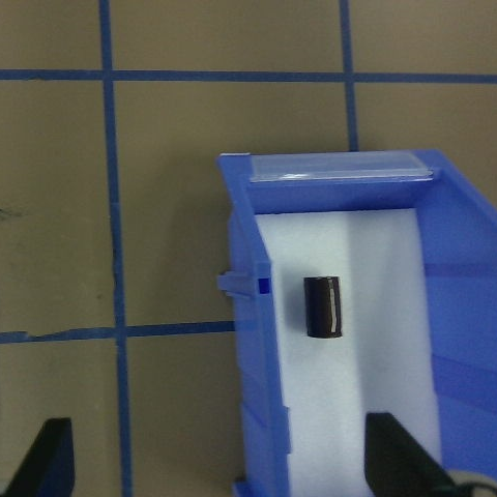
> If I wanted my jaws lined up with the blue bin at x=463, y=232, how far would I slide sideways? Spell it out.
Right by two hundred thirty-one millimetres
> How far must the end effector move forward until its tips are level with the blue bin? Spell it out.
Two hundred fifty-four millimetres
